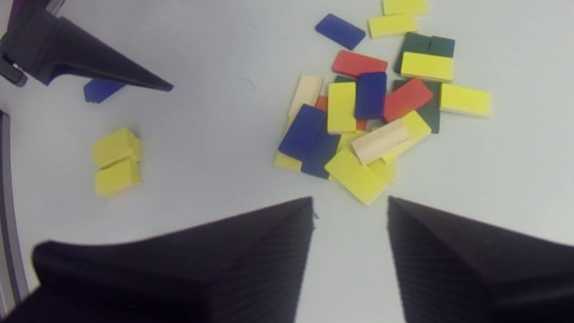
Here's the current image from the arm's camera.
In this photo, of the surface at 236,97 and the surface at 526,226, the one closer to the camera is the surface at 526,226.
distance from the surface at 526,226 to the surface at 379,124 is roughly 13.4 centimeters
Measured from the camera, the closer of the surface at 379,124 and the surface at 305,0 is the surface at 379,124.
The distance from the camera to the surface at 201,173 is 30.1 centimeters.
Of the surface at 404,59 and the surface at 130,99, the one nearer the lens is the surface at 404,59.
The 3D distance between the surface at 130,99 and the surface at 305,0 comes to 20.2 centimeters.
